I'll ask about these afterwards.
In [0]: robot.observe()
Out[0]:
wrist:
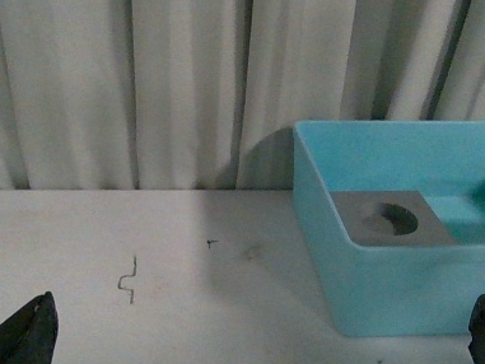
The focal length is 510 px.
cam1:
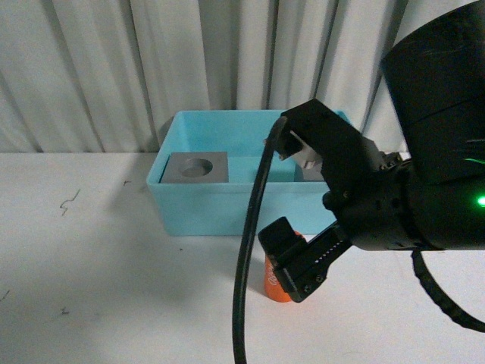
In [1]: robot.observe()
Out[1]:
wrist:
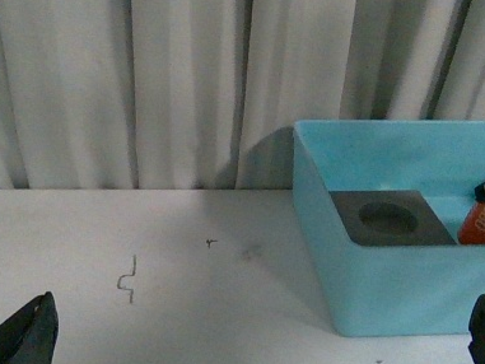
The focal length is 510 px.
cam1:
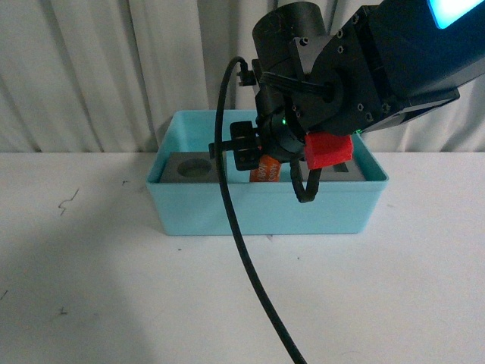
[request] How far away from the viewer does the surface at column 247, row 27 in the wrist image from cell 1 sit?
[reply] 529 millimetres from the camera.
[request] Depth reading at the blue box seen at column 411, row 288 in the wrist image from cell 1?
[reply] The blue box seen at column 411, row 288 in the wrist image from cell 1 sits about 406 millimetres away.
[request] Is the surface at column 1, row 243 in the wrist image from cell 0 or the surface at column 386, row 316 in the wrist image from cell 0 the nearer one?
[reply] The surface at column 386, row 316 in the wrist image from cell 0 is closer.
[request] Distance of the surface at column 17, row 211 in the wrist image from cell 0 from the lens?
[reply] I'd say 578 millimetres.
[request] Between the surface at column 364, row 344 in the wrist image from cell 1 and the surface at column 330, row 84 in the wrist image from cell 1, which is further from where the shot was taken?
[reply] It would be the surface at column 330, row 84 in the wrist image from cell 1.
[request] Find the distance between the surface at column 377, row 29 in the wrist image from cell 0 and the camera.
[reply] Close to 552 millimetres.
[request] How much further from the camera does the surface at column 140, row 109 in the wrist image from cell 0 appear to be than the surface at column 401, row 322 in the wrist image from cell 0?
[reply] My estimate is 131 millimetres.
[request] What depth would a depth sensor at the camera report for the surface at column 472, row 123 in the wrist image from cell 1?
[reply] About 601 millimetres from the camera.
